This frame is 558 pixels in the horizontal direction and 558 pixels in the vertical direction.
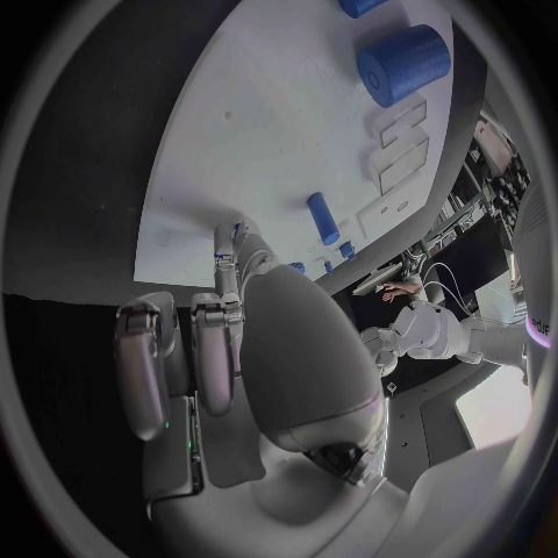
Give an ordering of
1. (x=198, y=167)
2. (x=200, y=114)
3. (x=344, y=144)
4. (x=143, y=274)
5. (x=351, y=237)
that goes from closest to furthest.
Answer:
(x=200, y=114) → (x=198, y=167) → (x=344, y=144) → (x=143, y=274) → (x=351, y=237)

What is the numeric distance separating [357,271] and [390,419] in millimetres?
2513

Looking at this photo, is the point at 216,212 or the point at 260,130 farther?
the point at 216,212

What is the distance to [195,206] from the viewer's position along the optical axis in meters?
0.101

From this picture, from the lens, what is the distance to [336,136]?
0.098 m

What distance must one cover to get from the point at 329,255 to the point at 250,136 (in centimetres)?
25.3

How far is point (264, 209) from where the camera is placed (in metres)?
0.130

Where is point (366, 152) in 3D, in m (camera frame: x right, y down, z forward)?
(0.088, -0.096, 0.116)

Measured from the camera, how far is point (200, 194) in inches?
3.73

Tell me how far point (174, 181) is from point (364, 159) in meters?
0.164

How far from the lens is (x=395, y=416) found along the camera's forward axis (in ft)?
5.162

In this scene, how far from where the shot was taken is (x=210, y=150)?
7.5 centimetres

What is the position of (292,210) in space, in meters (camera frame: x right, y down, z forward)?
(0.017, -0.052, 0.145)

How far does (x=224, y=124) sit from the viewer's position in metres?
0.067

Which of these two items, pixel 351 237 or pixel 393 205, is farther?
pixel 351 237

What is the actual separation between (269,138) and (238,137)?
0.062ft

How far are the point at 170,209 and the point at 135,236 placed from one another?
2.51 inches

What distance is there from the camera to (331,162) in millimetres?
117

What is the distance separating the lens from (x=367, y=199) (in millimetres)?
179

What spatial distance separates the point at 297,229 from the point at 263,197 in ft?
0.236

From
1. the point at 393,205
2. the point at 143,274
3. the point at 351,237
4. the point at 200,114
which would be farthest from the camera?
the point at 351,237

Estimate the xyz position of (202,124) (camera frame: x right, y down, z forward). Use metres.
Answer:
(-0.038, -0.065, 0.062)
